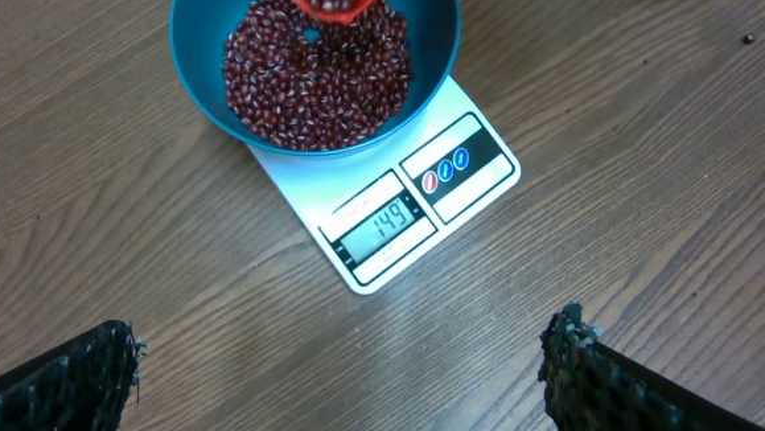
sideways offset the white rectangular digital kitchen scale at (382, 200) vs gripper
Report lengths in mm.
=> 28 mm right
How far ahead of your fingertips is the white rectangular digital kitchen scale, counting only the way the gripper faces? Report lengths in mm.
=> 202 mm
